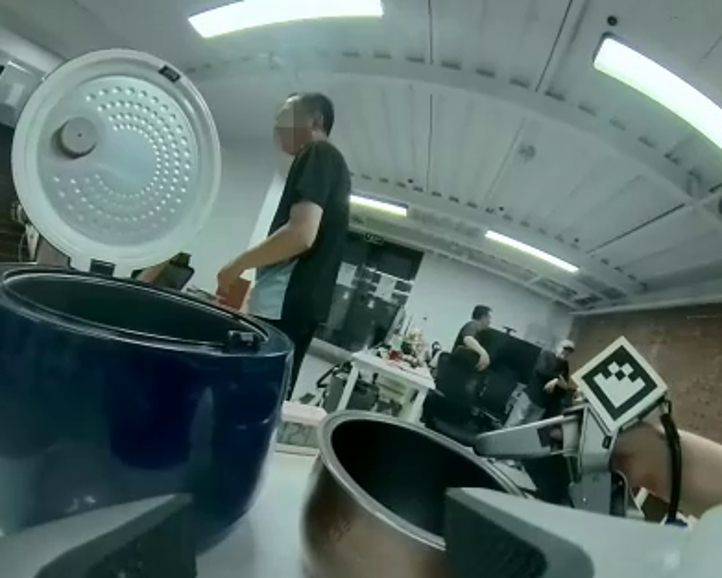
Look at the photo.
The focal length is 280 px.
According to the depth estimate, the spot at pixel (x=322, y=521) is 0.16 m from the camera.
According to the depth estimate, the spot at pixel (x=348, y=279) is 5.40 m from the camera.
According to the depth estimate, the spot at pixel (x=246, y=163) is 3.42 m from the camera.
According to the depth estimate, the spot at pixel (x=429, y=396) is 2.31 m from the camera.
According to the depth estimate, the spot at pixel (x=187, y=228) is 0.36 m from the camera.
